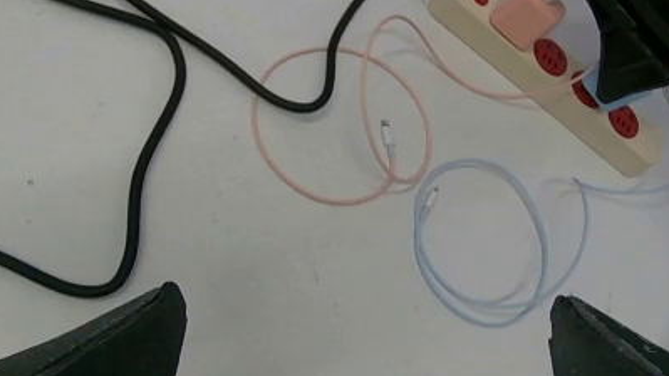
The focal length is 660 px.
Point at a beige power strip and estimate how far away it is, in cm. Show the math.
Location: (622, 140)
Endpoints: (530, 95), (566, 52)
Size in the image = sqrt((566 - 530)**2 + (95 - 52)**2) = 56 px
Actual size ~ 4.9 cm
Depth = focal length * actual size / size in the image = 660 * 4.9 / 56 = 57.8 cm
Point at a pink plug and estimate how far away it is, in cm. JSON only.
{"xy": [525, 15], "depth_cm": 52.2}
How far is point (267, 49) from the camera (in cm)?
46.3
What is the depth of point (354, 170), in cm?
46.5
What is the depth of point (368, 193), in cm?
46.3
